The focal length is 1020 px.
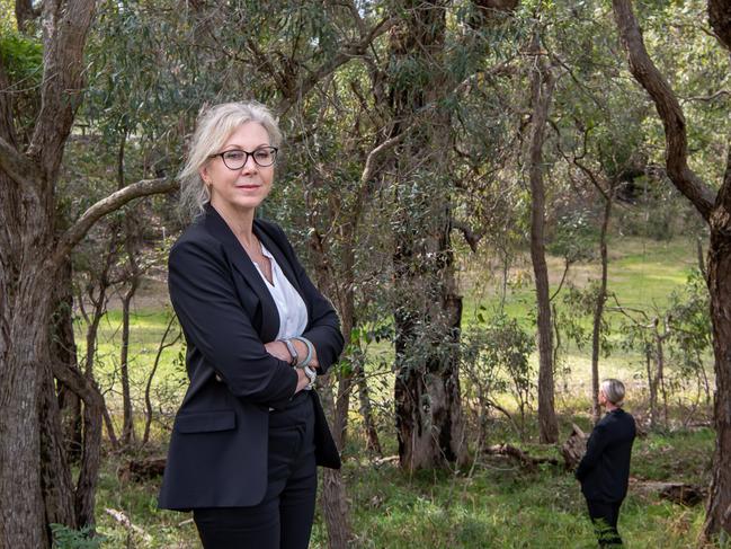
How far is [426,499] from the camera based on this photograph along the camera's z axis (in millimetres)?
9094

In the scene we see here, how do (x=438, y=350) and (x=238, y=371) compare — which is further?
(x=438, y=350)

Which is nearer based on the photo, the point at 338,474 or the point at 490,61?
the point at 338,474

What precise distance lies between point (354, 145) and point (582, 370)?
1147cm

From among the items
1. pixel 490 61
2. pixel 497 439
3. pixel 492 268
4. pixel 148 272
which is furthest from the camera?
pixel 497 439

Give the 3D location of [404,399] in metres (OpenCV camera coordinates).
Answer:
(0.41, 1.31, 10.70)

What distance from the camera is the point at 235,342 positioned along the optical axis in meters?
2.76

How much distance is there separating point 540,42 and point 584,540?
148 inches

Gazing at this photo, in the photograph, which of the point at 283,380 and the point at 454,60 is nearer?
the point at 283,380

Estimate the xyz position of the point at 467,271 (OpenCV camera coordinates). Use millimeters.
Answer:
(882, -29, 8782)

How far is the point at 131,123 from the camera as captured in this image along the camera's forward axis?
538 centimetres

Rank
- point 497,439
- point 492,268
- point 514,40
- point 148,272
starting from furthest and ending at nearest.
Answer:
point 497,439 → point 148,272 → point 492,268 → point 514,40

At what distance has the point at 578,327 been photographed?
44.7ft

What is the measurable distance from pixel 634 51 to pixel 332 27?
87.8 inches

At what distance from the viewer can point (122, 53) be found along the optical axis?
5234 mm

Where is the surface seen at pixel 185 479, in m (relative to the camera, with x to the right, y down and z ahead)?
(-0.49, 0.56, 2.77)

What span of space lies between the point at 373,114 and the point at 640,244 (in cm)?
2341

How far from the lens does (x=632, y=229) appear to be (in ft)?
78.0

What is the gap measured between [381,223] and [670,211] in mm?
10288

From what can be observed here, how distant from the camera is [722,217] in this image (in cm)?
670

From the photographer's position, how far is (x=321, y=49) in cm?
564

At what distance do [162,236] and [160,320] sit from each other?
5.27 m

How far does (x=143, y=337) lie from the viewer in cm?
1684
